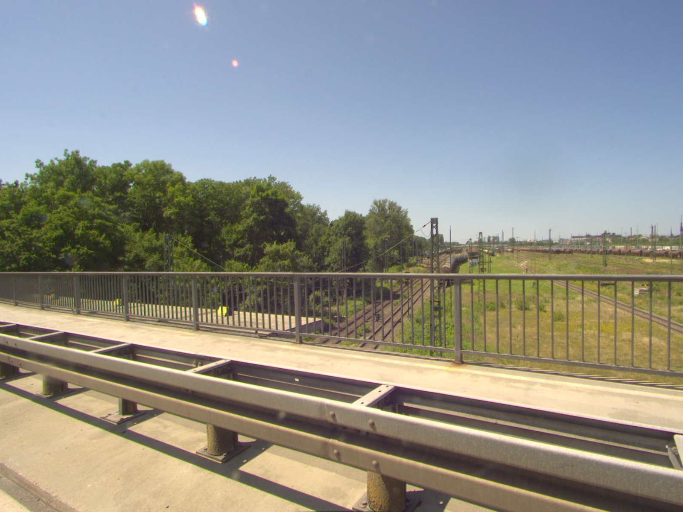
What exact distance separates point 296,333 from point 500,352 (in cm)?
3421

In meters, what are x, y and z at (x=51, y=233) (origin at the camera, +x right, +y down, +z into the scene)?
(-27.35, -2.01, 39.75)

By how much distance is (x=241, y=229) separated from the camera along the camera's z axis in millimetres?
68750

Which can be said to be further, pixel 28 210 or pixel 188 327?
pixel 28 210

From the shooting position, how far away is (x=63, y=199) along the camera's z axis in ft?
152

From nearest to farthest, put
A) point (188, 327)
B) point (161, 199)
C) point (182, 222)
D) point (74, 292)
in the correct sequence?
point (188, 327), point (74, 292), point (161, 199), point (182, 222)

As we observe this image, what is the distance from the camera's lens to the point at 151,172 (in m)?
64.3

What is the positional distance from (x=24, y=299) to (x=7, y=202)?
38858mm

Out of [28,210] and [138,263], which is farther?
[138,263]

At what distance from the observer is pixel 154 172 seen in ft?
212

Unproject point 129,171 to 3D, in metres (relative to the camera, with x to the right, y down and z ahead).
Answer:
(-31.88, -12.23, 63.50)

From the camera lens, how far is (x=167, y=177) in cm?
6377

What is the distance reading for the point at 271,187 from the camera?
73.4 meters

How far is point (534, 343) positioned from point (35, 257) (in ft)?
151

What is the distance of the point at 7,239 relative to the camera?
136 feet

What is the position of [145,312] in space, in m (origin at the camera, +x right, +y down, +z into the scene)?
(-4.51, 1.25, 9.65)

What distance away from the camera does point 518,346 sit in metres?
39.4

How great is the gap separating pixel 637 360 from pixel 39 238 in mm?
51990

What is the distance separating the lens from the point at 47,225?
40.9 m

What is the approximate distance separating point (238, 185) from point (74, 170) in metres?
24.3

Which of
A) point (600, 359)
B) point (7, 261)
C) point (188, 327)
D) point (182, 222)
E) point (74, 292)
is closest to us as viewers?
point (188, 327)

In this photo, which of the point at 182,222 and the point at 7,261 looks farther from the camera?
the point at 182,222

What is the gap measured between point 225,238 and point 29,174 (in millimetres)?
27745
